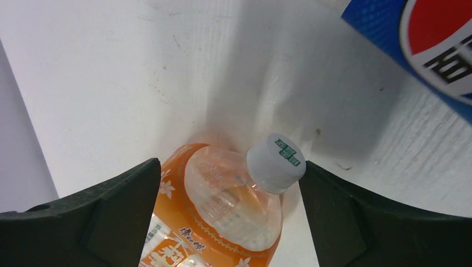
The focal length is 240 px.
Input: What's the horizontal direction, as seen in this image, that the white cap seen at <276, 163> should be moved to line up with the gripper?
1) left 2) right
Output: 1
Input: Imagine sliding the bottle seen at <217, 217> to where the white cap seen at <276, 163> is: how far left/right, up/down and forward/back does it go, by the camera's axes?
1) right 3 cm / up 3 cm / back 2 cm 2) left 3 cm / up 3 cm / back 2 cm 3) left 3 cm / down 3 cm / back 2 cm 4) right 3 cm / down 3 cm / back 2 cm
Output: 1
